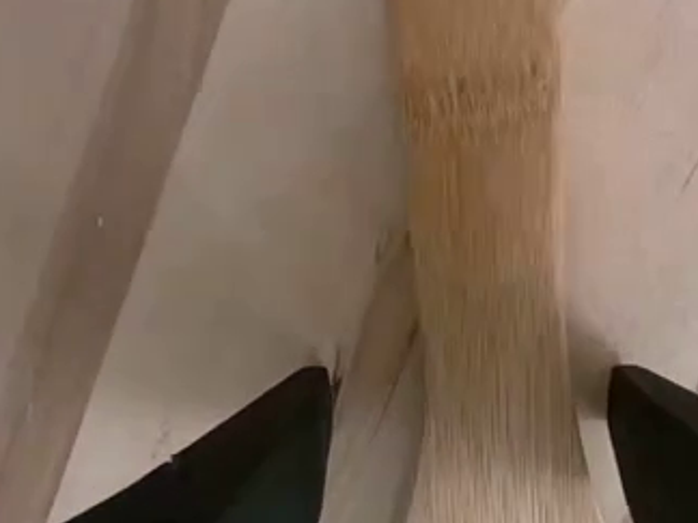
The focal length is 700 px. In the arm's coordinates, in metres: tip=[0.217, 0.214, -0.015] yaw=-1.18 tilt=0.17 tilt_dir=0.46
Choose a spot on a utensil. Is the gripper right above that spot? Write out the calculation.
Utensil: at (490, 382)
Going straight down, the gripper lands at: (474, 393)
Offset right in the picture ~ 0.002 m
Offset up in the picture ~ 0.004 m
Picture right, in the arm's axes = (cos(yaw), sin(yaw)) = (cos(-1.18), sin(-1.18)) = (0.381, -0.925)
Picture up, in the arm's axes = (-sin(yaw), cos(yaw)) = (0.925, 0.381)
Move = offset right * picture right + offset up * picture up = 0.002 * (0.381, -0.925) + 0.004 * (0.925, 0.381) = (0.004, 0.000) m
Target = tip + move = (0.217, 0.214) + (0.004, 0.000) = (0.221, 0.214) m
Length of the move = sqrt(0.004**2 + 0.000**2) = 0.004 m
Lined up (within 0.02 m)? 0.004 < 0.02, so yes
